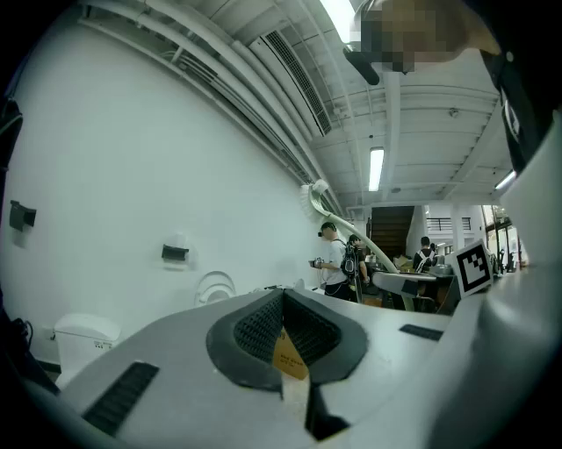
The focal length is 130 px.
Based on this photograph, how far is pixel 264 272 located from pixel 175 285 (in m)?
1.059

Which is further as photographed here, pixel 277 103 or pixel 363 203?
pixel 363 203

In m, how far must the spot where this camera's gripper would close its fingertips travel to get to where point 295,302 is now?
0.023

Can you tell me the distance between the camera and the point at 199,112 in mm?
928

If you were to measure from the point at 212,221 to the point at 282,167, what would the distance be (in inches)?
57.26

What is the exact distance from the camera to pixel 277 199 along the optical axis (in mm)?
1950

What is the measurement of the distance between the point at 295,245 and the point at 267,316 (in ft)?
7.549

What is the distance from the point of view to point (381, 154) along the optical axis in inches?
56.48

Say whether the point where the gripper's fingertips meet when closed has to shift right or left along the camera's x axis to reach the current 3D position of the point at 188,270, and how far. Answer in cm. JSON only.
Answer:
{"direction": "left", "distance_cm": 75.7}

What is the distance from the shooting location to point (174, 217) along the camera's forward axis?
836mm

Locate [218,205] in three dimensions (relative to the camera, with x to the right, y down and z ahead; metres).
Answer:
(-0.596, -0.140, 1.165)

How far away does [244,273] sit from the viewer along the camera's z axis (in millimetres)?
1378

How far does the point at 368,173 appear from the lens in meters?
2.308

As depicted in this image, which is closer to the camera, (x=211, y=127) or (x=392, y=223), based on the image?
(x=211, y=127)

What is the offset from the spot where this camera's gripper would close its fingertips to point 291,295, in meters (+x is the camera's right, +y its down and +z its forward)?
(0.000, 0.005, -0.015)

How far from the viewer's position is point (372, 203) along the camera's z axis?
10.411ft

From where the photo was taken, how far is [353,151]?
1.914 meters

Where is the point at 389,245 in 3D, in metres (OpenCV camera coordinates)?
(3.496, 0.804, 3.580)

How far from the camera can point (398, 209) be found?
3070 mm

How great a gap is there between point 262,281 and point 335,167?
2420 mm

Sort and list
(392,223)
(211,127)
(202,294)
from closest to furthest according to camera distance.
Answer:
(202,294) < (211,127) < (392,223)

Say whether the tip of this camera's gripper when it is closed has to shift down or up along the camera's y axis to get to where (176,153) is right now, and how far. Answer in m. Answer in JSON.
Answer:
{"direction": "up", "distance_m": 0.586}

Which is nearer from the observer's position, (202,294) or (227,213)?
(202,294)

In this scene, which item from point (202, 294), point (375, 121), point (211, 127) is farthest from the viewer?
point (375, 121)

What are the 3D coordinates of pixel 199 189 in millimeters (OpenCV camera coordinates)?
(-705, -264, 1017)

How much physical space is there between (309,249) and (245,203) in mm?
1902

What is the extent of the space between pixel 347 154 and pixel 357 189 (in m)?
1.287
